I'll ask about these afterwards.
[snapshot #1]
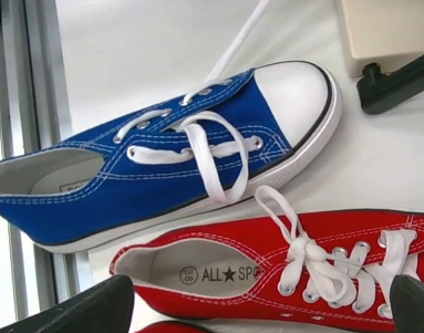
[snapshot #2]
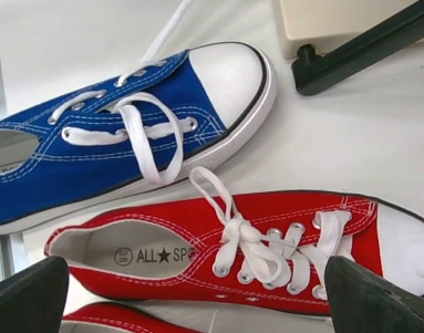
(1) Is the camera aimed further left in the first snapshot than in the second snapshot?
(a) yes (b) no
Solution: (a) yes
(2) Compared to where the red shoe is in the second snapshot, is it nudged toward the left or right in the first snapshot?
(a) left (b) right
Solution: (b) right
